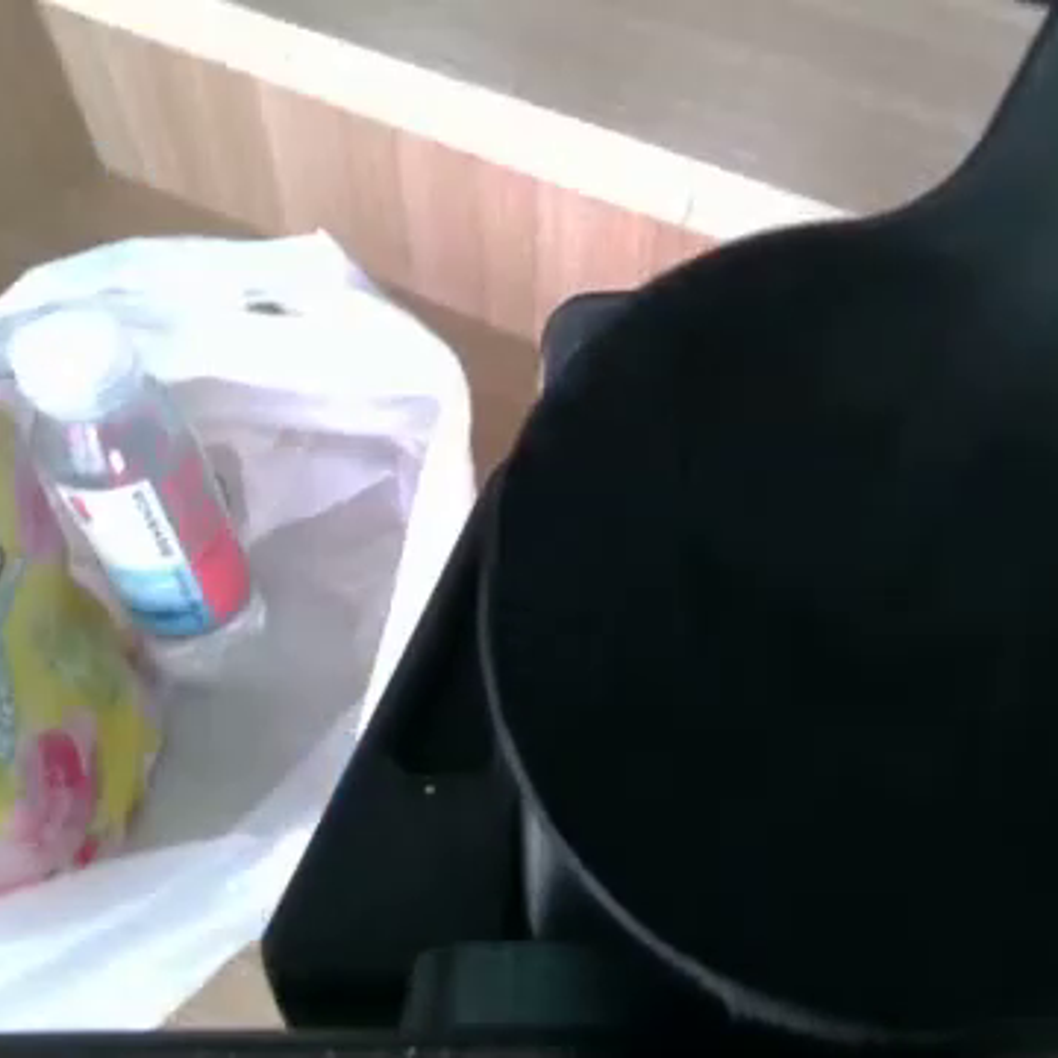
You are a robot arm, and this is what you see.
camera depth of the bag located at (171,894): 32.4 cm
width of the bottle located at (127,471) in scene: 5.4 cm
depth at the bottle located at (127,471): 35.9 cm
